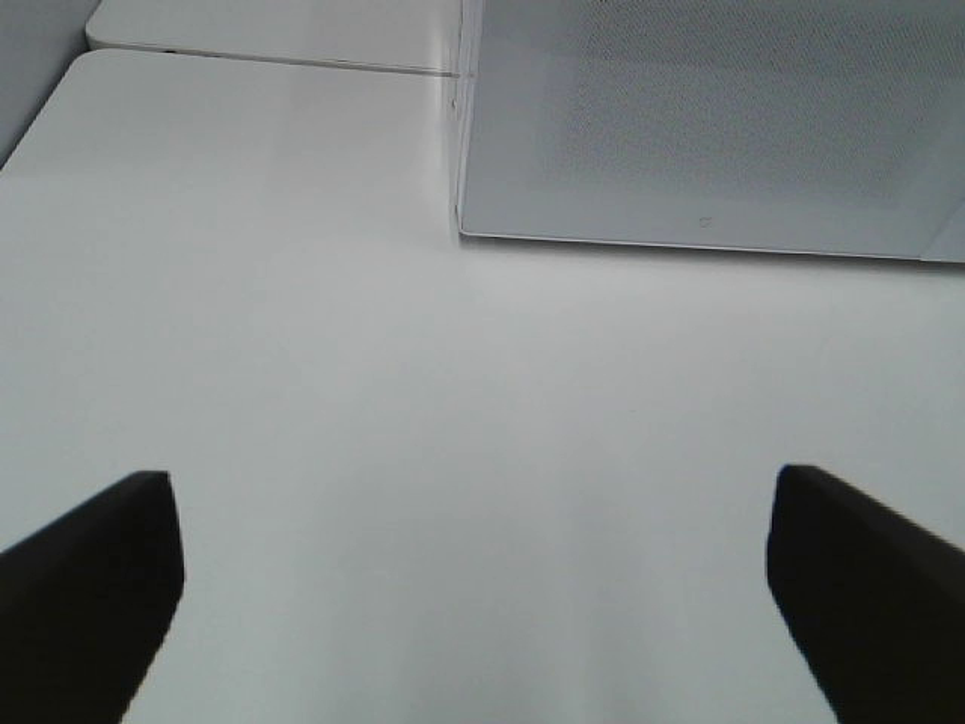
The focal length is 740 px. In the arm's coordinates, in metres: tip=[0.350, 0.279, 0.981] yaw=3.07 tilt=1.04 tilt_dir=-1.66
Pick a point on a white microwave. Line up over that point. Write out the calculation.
White microwave: pixel (709, 124)
Spot straight below the gripper: below the picture
Offset right in the picture ≈ 0.150 m
Offset up in the picture ≈ 0.335 m
Picture right, in the arm's axes = (cos(yaw), sin(yaw)) = (cos(3.07), sin(3.07)) = (-0.997, 0.072)
Picture up, in the arm's axes = (-sin(yaw), cos(yaw)) = (-0.072, -0.997)
Move = offset right · picture right + offset up · picture up = 0.150 · (-0.997, 0.072) + 0.335 · (-0.072, -0.997) = (-0.174, -0.323) m
Goal = tip + move = (0.350, 0.279) + (-0.174, -0.323) = (0.176, -0.044) m
Length of the move = √((-0.174)² + (-0.323)²) = 0.367 m
Lined up to begin with (within 0.02 m)? 0.367 ≥ 0.02, so no
